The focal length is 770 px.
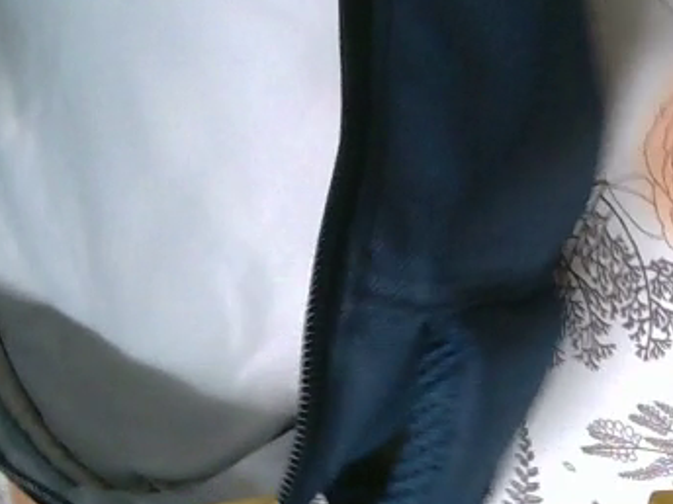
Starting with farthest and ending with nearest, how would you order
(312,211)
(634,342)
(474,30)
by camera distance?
(312,211) > (634,342) > (474,30)

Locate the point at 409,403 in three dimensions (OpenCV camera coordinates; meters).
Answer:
(0.015, 0.030, 0.150)

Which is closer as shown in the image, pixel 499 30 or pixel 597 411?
pixel 499 30

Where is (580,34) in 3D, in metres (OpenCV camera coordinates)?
(0.048, -0.043, 0.146)

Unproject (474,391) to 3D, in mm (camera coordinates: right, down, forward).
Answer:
(26, 27, 144)

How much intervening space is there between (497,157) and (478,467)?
0.067 meters

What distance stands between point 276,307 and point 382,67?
10.9 centimetres

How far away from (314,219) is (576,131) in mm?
86

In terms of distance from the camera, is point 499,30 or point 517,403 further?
point 517,403

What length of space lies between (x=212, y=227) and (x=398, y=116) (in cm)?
11.8

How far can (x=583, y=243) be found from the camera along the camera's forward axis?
16.5 cm

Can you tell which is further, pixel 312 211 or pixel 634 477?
pixel 312 211

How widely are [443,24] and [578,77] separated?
0.103 feet

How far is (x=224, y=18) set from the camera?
220 millimetres

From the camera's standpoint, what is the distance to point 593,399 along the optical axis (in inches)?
6.70

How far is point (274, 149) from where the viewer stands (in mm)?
217

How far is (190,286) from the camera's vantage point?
253 mm

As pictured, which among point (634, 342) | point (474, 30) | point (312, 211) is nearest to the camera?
point (474, 30)

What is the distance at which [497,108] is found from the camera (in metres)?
0.136

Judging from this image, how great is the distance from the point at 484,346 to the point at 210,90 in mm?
126

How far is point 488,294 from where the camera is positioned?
14.5 centimetres

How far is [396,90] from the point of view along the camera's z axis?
133 millimetres

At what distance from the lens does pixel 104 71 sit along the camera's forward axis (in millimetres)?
261
